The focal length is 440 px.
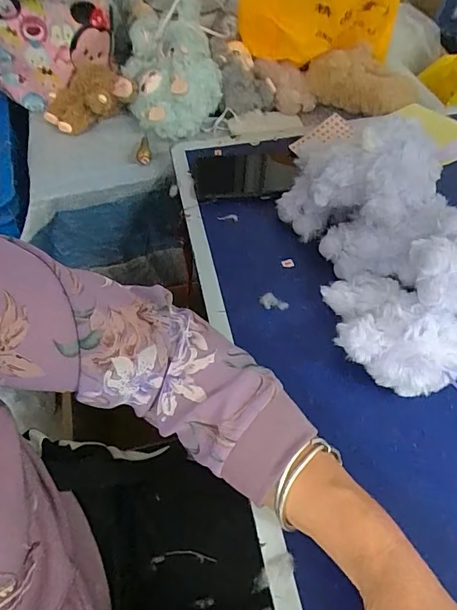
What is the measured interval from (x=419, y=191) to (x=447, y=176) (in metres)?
0.387

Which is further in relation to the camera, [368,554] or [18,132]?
[18,132]

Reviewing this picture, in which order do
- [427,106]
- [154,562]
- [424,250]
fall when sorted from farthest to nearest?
[427,106] → [154,562] → [424,250]

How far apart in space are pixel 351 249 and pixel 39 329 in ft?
1.041

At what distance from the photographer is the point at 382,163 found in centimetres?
42.0

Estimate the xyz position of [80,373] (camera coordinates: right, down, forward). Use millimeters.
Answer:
(-102, 47, 303)

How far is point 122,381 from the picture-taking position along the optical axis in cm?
32.5

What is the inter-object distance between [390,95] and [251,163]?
0.244 meters

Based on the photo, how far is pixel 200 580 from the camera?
0.436 m

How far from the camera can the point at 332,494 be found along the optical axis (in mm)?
299

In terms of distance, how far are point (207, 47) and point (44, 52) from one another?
0.230m

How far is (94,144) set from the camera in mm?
627

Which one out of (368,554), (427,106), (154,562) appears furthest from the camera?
(427,106)

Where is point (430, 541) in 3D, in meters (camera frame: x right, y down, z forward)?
(0.150, 0.176, 0.328)

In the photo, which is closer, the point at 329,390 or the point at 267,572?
the point at 267,572

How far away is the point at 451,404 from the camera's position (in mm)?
388

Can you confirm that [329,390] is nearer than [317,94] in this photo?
Yes

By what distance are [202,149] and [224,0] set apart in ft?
0.981

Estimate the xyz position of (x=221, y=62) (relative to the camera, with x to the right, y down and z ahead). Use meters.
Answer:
(-0.010, -0.348, 0.631)

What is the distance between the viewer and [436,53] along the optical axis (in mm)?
1290

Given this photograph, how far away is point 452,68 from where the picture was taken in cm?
100.5

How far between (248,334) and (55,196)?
333 mm

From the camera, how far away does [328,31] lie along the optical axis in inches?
24.39
